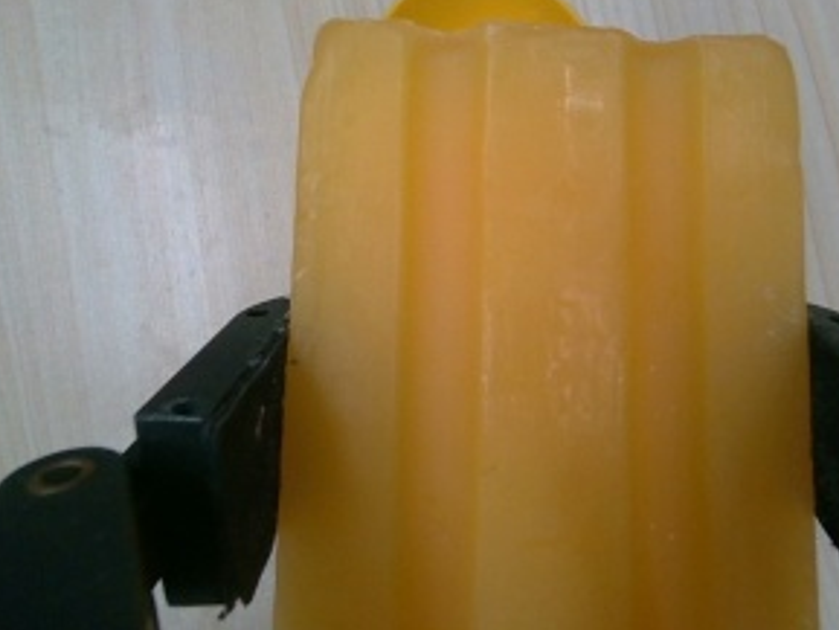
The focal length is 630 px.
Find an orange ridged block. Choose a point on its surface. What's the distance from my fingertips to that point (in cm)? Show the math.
Where the fingertips would meet: at (525, 320), depth: about 11.2 cm
Orange ridged block: at (547, 410), depth: about 7.8 cm
Forward = object depth - fingertip depth = 7.8 - 11.2 = -3.4 cm
Right of the fingertips: about 0.0 cm
Down from the fingertips: about 0.9 cm
Total distance = sqrt(forward^2 + right^2 + down^2) = sqrt((-3.4)^2 + 0.0^2 + 0.9^2) = 3.5 cm
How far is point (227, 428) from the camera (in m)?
0.066
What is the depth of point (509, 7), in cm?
16.7
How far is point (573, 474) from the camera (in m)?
0.078
